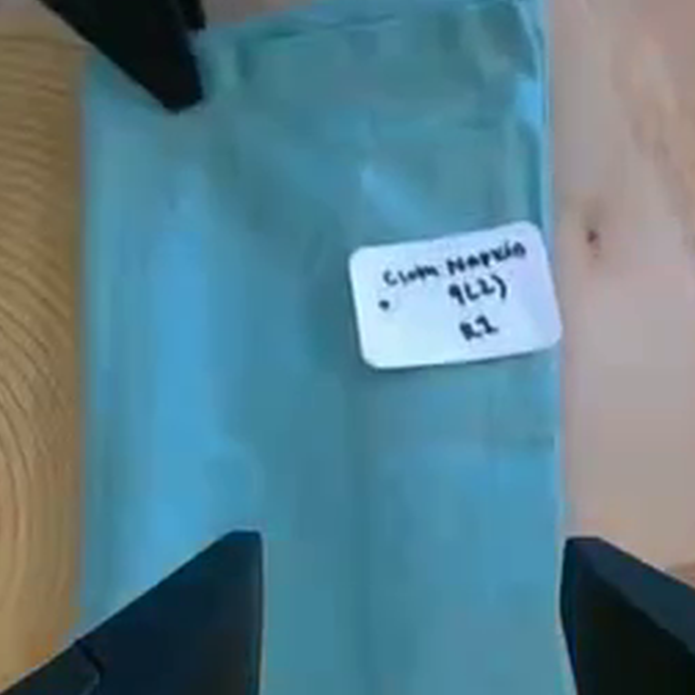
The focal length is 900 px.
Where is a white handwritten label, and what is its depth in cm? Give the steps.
Pixel: (456, 299)
Endpoints: (357, 315), (553, 283)
Span in the image = √((553 − 357)² + (315 − 283)²) = 199 px
Physical span ≈ 5.2 cm
Depth = focal length × physical span ÷ span in the image = 900 × 5.2 ÷ 199 = 23.5 cm
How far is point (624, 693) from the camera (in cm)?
8.7
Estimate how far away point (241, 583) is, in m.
0.091
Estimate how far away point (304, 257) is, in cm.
25.1
